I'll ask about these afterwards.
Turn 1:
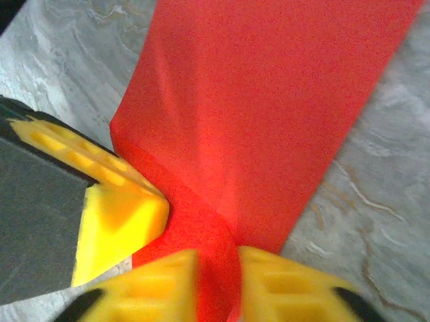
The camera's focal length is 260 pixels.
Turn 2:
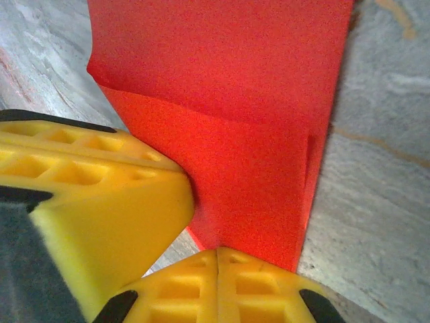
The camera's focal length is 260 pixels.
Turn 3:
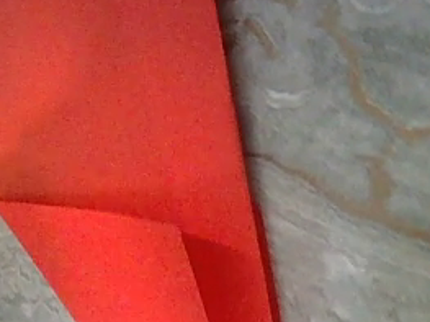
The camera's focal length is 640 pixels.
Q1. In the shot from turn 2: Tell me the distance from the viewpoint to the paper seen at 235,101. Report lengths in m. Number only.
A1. 0.064

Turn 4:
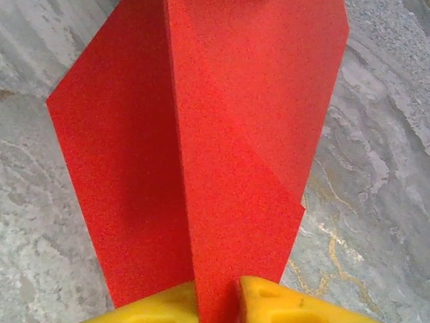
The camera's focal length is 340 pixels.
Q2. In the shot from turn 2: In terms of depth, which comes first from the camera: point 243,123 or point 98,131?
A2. point 243,123

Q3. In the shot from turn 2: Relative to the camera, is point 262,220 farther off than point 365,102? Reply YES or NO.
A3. YES

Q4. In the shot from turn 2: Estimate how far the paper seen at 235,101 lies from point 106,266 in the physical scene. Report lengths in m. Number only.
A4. 0.050

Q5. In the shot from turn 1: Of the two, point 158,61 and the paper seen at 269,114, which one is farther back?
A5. point 158,61

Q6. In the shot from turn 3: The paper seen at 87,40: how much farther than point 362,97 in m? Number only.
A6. 0.038

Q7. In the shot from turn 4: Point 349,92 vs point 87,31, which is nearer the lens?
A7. point 87,31

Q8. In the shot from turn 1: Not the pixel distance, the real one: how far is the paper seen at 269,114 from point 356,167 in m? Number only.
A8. 0.033

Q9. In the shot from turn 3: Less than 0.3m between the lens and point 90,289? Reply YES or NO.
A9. YES

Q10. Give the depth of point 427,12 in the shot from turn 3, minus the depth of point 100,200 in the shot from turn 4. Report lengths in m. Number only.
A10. -0.021

